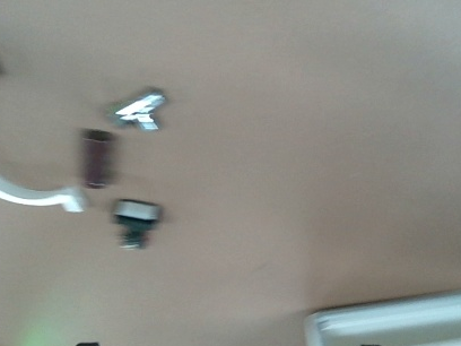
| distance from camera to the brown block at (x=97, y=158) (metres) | 0.48 |
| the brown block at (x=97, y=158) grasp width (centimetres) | 3 |
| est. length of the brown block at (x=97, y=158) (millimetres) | 65 |
